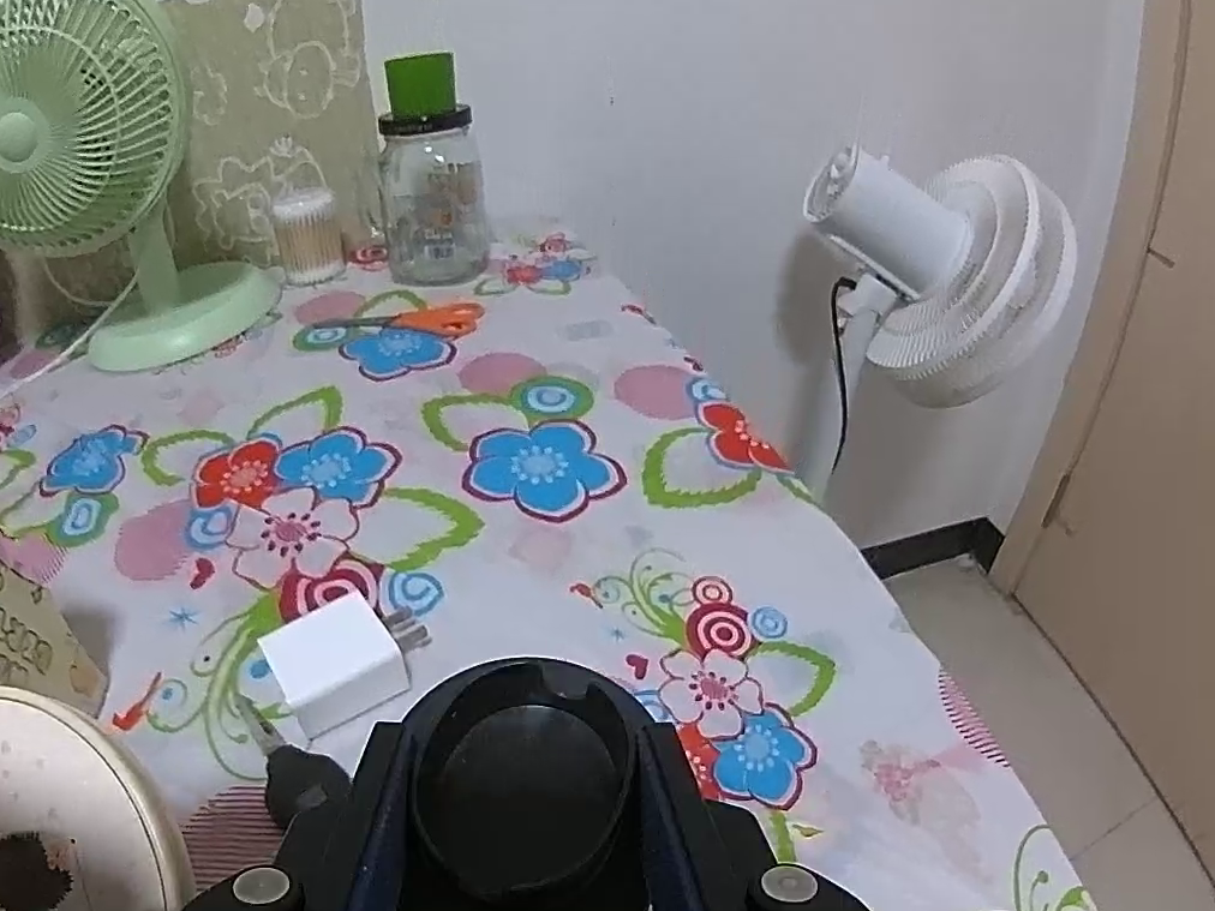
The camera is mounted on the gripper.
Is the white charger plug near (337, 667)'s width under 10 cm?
Yes
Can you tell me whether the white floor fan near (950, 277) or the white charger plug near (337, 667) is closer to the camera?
The white charger plug
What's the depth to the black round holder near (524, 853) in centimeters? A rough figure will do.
11 cm
